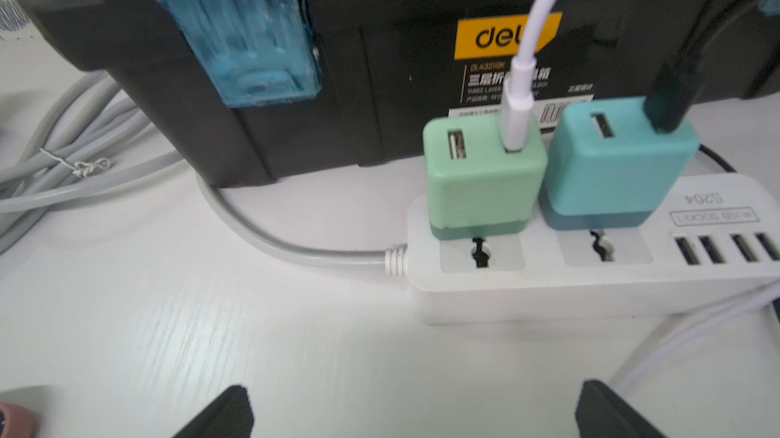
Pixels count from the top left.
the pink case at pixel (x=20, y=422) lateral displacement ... 16 cm to the left
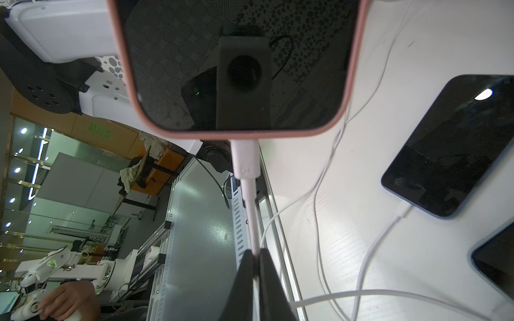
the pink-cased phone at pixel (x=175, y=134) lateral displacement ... 3 cm to the left
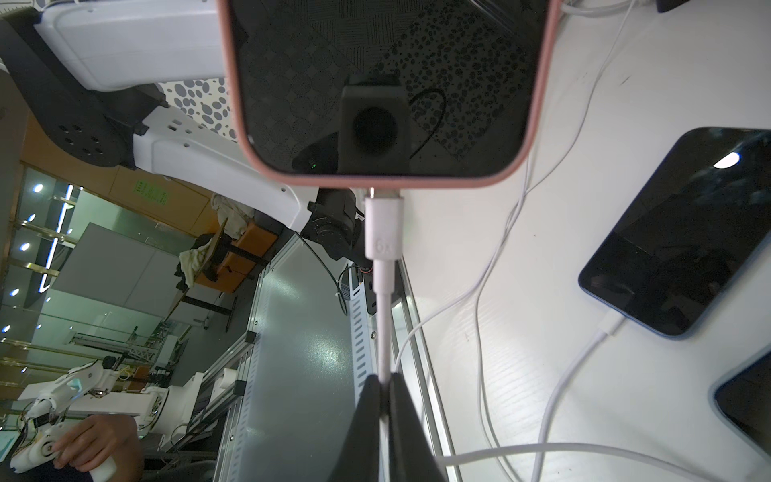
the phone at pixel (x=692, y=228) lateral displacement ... 22 cm to the right
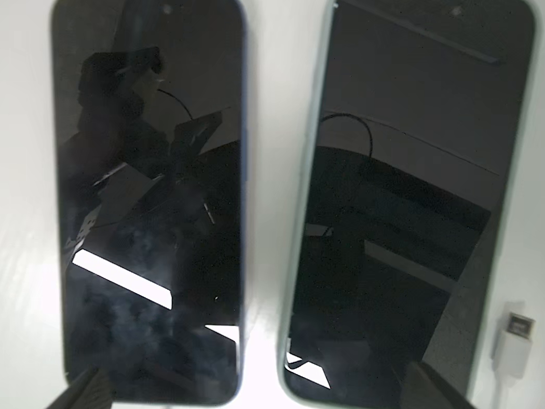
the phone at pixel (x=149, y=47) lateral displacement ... 4 cm to the left
